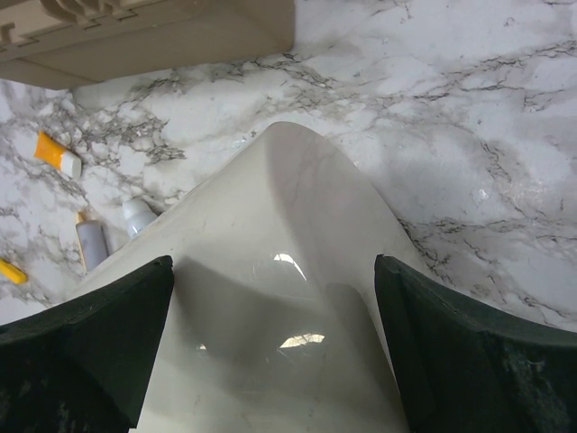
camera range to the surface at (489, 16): 30.3 centimetres
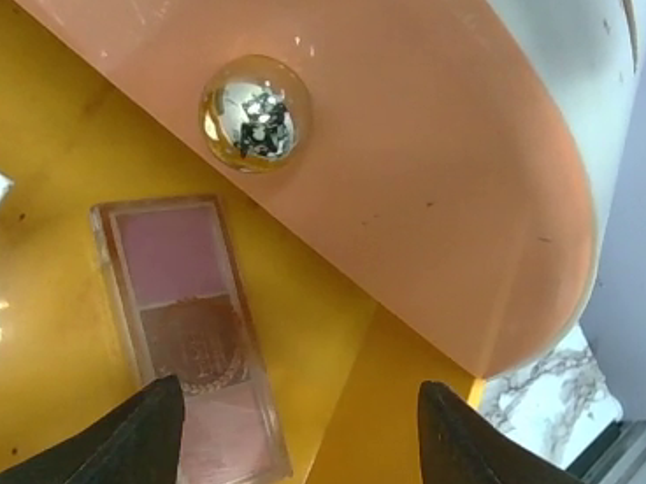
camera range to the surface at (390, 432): 22.6 centimetres
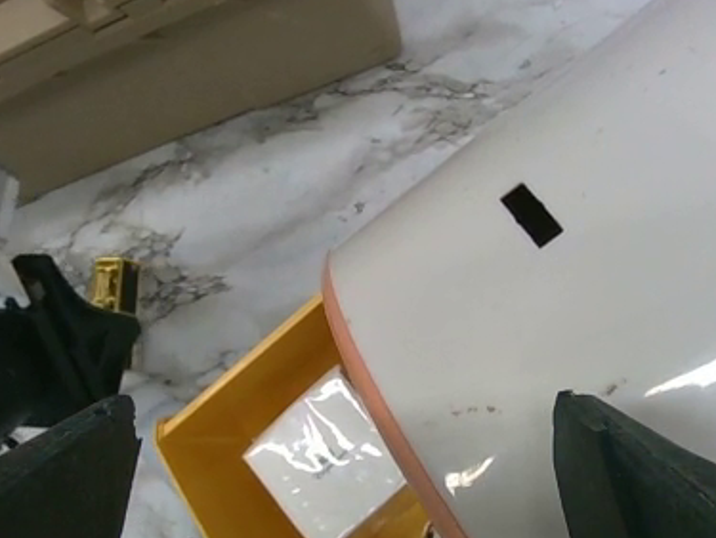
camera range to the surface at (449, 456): 17.1 centimetres
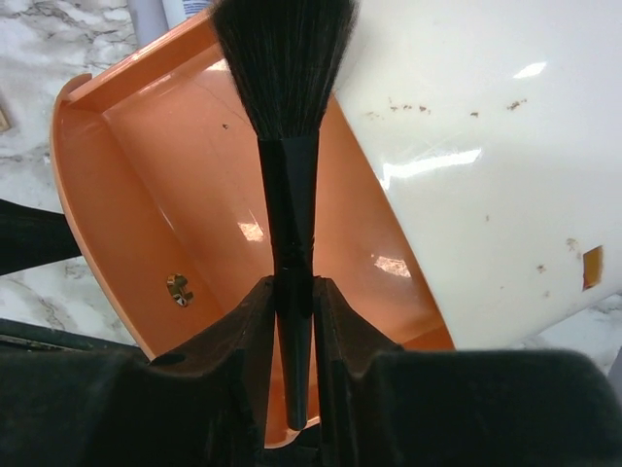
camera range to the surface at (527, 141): 11.4 centimetres
